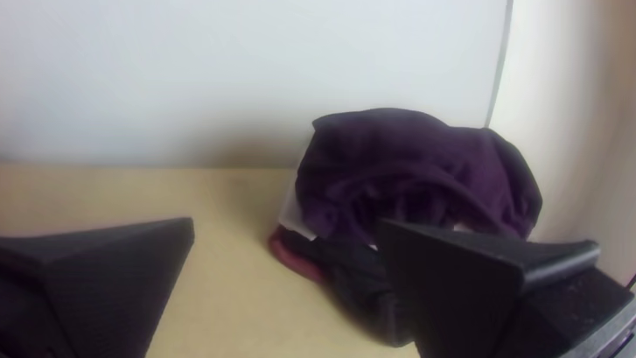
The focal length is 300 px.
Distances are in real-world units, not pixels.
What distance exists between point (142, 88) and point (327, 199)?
1.565 ft

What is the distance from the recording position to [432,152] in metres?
0.263

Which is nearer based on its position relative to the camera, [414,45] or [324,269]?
[324,269]

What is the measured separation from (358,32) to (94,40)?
541 mm

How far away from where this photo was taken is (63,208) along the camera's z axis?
1.191 ft

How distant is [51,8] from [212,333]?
2.241 feet

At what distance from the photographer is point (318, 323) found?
293mm

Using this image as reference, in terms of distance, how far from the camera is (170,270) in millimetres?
85

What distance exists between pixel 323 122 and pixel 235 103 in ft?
0.897

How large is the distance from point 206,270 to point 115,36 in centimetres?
48.3

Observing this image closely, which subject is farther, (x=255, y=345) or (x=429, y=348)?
(x=255, y=345)

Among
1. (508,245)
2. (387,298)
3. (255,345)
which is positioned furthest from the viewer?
(387,298)

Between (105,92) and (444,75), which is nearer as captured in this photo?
(105,92)

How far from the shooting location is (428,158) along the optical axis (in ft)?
0.845

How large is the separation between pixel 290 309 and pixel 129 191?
1.104 ft

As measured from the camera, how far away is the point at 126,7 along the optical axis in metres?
0.416

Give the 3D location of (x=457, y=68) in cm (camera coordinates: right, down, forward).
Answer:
(33.2, -24.6, 61.3)

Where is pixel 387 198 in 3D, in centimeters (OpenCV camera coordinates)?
(6.5, 1.9, 28.0)

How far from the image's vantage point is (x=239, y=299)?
30.6 centimetres

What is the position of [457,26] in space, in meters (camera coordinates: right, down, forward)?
(0.321, -0.325, 0.554)

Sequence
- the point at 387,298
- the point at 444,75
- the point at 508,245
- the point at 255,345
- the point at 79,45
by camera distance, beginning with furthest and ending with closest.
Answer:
the point at 444,75 → the point at 79,45 → the point at 387,298 → the point at 255,345 → the point at 508,245

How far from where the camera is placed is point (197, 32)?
481 mm

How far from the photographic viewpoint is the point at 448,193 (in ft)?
0.837
